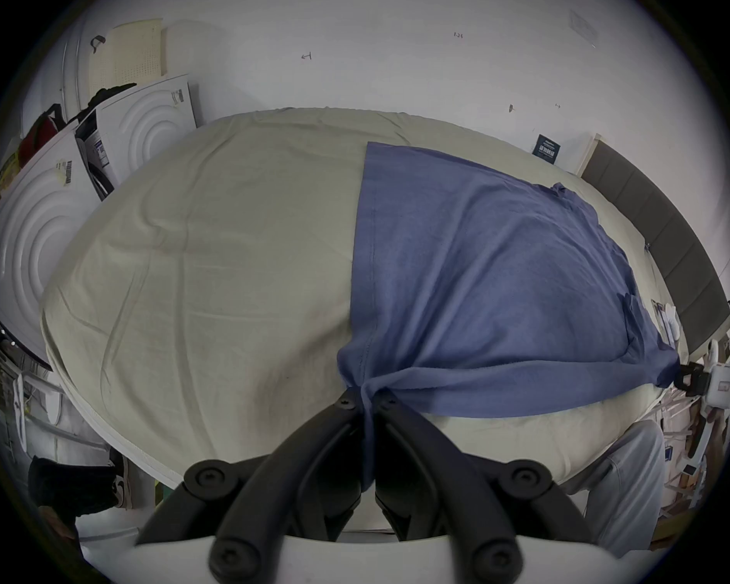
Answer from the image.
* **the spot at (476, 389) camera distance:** 5.7 inches.
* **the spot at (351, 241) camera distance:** 8.4 inches.
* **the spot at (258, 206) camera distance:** 9.2 inches.
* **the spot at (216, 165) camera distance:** 12.2 inches.
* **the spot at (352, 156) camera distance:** 12.9 inches.
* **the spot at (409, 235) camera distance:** 8.7 inches.
